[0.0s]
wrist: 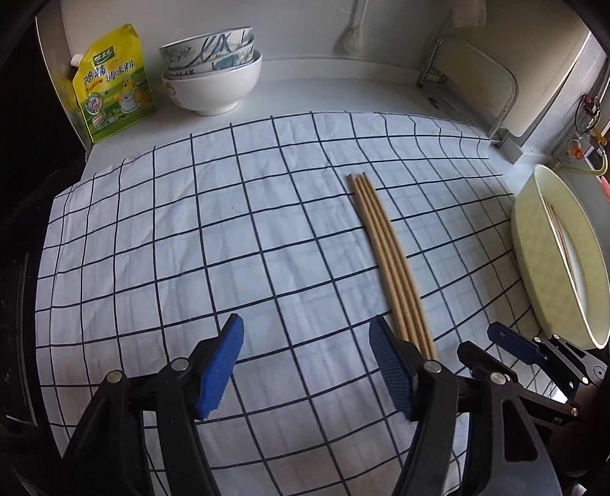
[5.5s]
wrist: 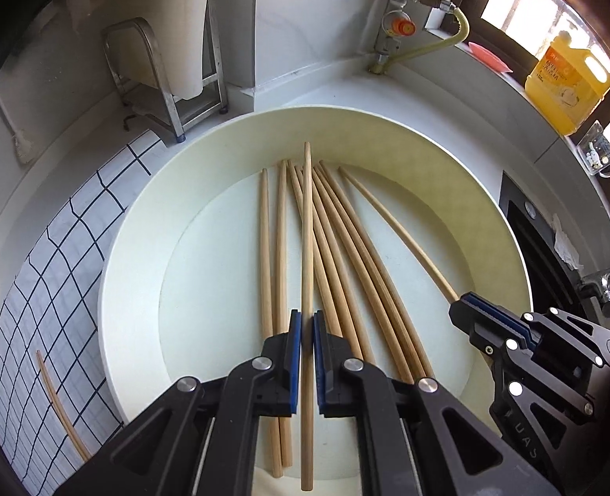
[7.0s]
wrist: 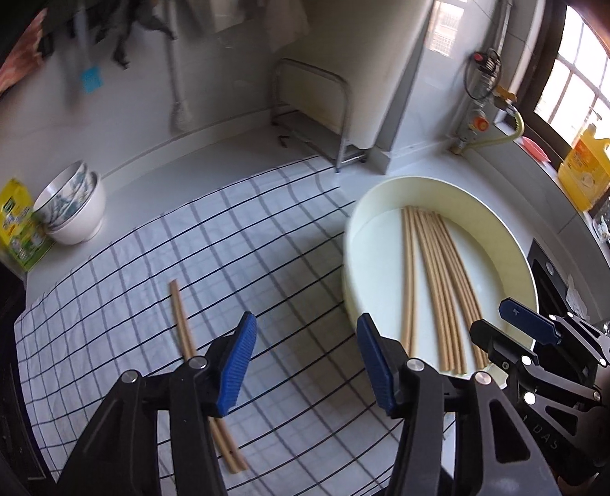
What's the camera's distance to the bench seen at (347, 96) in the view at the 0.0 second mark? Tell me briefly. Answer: 33.9 cm.
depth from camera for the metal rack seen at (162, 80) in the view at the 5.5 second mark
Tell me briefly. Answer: 16.2 cm, roughly.
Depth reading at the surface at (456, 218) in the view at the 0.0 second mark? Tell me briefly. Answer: 23.5 cm.
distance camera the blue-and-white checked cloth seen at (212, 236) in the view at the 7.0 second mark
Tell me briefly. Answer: Looks like 31.3 cm.
